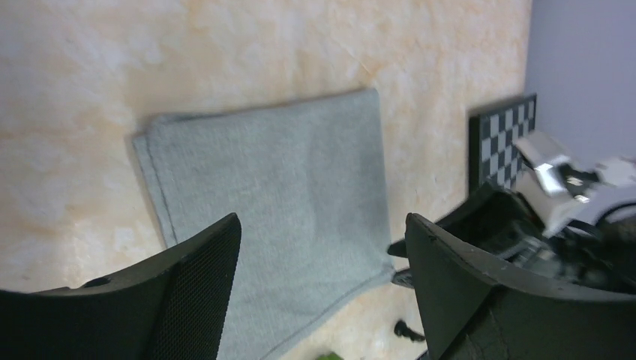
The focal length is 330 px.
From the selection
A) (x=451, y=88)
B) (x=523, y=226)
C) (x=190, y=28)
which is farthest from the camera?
(x=451, y=88)

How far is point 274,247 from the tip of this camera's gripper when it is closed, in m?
0.177

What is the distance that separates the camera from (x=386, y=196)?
1.395ft

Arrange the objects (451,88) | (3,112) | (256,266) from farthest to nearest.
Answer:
(451,88)
(256,266)
(3,112)

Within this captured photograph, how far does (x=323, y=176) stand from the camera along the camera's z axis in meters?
0.345

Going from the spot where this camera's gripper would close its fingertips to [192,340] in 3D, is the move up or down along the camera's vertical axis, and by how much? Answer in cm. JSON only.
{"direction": "down", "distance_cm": 2.8}

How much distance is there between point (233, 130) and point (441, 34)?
1.161 feet

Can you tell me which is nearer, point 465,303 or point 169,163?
point 465,303

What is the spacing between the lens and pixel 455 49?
0.497m

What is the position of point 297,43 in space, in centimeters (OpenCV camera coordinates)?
(-2.4, -12.7, 30.0)

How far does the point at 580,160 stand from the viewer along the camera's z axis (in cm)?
71.2

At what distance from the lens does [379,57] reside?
379mm

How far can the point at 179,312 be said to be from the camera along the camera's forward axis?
86 mm

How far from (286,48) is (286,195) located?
13.6cm

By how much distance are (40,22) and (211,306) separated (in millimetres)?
194

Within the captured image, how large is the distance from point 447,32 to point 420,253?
0.451 metres

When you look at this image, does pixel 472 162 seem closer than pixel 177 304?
No

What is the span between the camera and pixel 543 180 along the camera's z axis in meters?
0.250

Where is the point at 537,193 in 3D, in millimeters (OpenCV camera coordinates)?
(179, 12, 268)

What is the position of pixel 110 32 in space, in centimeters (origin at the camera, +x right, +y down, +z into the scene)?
(-13.6, -9.4, 20.4)

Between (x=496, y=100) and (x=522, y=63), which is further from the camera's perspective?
(x=522, y=63)

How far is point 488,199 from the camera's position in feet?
0.974

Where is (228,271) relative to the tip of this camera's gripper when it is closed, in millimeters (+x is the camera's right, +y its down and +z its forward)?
(-38, 17, -21)

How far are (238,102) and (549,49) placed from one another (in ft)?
2.521

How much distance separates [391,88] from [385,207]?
15.2 centimetres

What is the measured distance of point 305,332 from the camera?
0.357 m

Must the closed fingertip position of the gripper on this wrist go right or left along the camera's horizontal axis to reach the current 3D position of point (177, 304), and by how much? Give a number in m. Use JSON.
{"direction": "left", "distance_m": 0.038}
